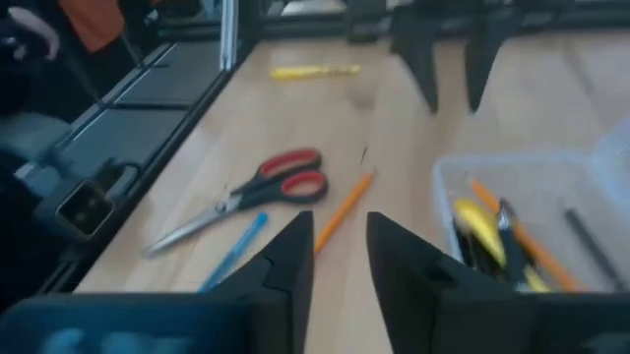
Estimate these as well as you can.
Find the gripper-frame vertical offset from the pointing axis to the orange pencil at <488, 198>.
It's 5.7 cm down.

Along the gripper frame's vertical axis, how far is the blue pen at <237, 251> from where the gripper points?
Go 10.6 cm down.

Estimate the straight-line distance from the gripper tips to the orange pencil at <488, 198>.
21.4 cm, roughly.

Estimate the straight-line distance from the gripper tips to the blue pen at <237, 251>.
20.0 cm, roughly.

